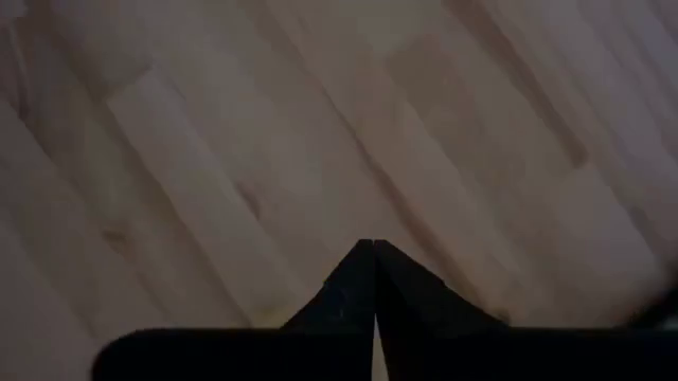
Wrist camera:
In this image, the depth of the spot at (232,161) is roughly 24 cm.
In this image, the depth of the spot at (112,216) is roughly 24 cm.
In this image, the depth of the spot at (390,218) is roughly 25 cm.
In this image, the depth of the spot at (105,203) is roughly 24 cm.
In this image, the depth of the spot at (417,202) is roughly 25 cm.
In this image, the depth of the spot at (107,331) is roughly 24 cm.
